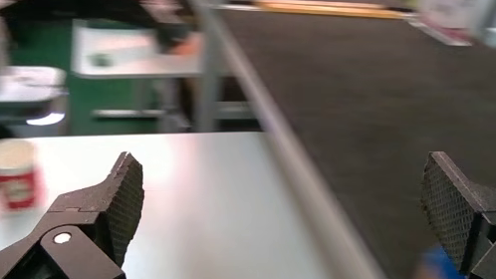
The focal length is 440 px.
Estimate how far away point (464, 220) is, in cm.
11.9
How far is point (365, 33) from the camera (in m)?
1.122
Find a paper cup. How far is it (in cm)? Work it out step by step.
Position in the image: (4, 158)
Edge pixels: (3, 139), (9, 210)
Size in pixels = sqrt((9 - 3)^2 + (210 - 139)^2) = 71 px
Real size ≈ 12.4 cm
Distance = focal length * real size / size in pixels = 440 * 12.4 / 71 = 76.8 cm
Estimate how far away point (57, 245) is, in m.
0.096
